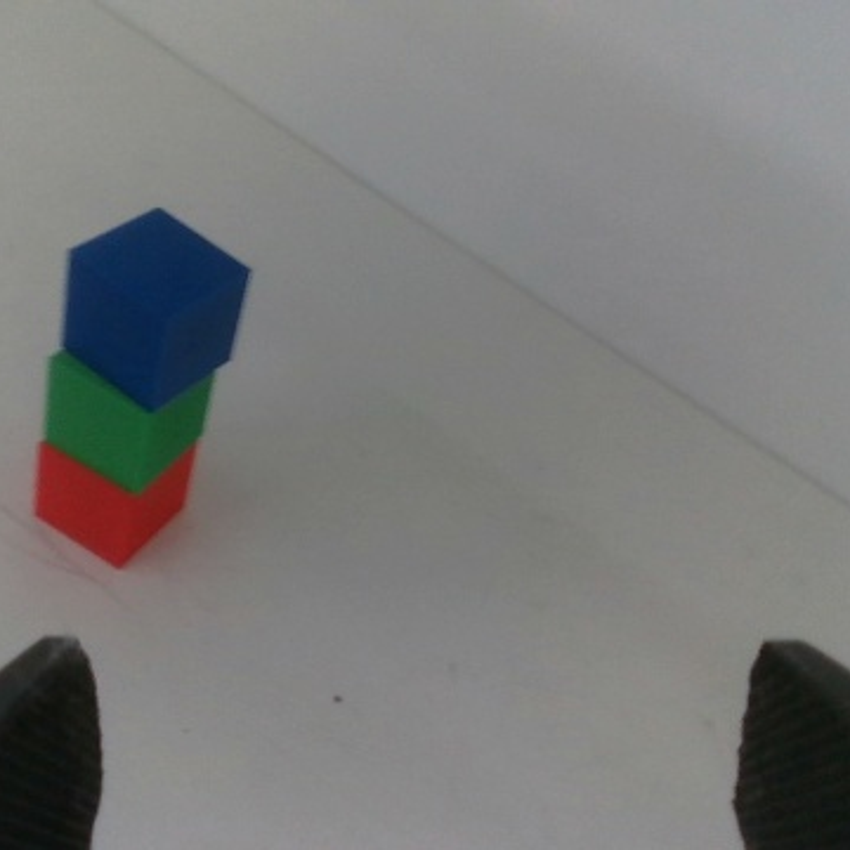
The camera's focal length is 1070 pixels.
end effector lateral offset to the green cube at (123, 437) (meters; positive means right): -0.108
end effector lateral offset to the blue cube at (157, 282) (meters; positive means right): -0.088
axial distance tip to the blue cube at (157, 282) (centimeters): 29.5
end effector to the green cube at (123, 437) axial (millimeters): 309
